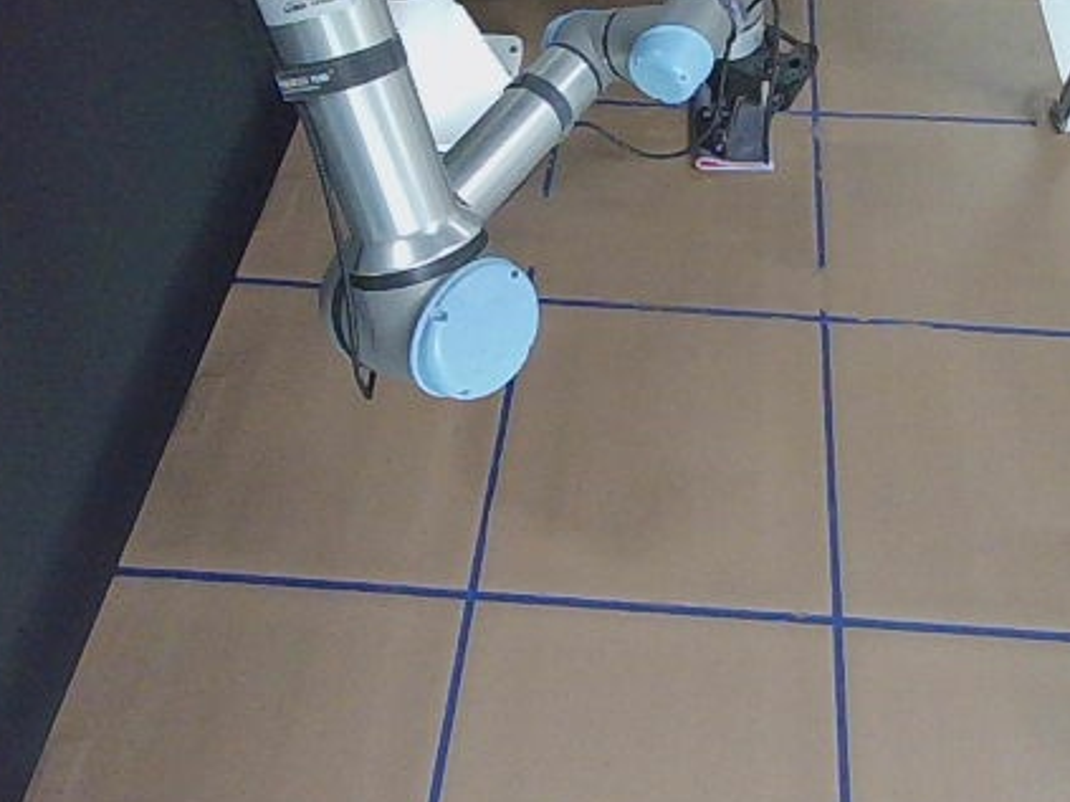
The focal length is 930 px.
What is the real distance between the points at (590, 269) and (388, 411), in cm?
33.0
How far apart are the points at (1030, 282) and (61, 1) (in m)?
1.206
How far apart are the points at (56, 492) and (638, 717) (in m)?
0.710
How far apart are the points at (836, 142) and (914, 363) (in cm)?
40.6
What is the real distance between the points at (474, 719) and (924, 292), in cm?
77.5
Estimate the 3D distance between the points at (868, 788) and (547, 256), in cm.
76.1
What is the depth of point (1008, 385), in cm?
118.2
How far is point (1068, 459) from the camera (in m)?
1.117
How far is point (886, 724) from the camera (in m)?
0.946
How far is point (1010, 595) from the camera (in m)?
1.024
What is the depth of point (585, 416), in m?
1.150
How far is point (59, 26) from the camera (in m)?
0.983
